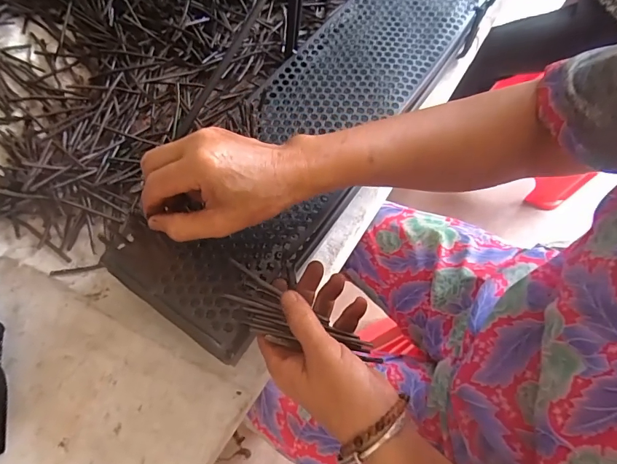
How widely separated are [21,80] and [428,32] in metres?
0.53

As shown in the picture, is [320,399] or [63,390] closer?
[320,399]

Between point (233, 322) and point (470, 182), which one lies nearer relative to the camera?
point (233, 322)

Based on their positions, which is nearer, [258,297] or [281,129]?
[258,297]

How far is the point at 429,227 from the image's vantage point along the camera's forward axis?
21.47 inches

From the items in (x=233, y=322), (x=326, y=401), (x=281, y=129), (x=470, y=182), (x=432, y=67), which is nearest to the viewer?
(x=326, y=401)

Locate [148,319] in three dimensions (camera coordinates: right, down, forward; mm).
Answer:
(-158, 84, 393)

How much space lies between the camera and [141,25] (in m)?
0.53

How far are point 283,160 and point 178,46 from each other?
0.35m

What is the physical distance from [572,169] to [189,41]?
1.534 ft

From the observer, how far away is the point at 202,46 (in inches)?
21.21

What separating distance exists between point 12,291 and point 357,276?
1.348 feet

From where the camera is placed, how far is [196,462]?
1.150 ft

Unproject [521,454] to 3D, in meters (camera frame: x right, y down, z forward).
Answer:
(0.154, 0.161, 0.319)

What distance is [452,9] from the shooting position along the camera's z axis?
519 mm

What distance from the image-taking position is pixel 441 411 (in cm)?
40.6

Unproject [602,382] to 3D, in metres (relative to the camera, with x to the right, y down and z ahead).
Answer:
(0.163, 0.083, 0.245)

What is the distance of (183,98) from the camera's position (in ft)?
1.68

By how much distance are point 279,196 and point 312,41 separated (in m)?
0.27

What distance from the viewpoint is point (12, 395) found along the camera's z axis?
0.36 metres

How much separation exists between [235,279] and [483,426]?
0.743 ft

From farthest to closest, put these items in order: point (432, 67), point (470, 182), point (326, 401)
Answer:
point (432, 67) → point (470, 182) → point (326, 401)

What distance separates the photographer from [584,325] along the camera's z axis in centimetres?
28.6
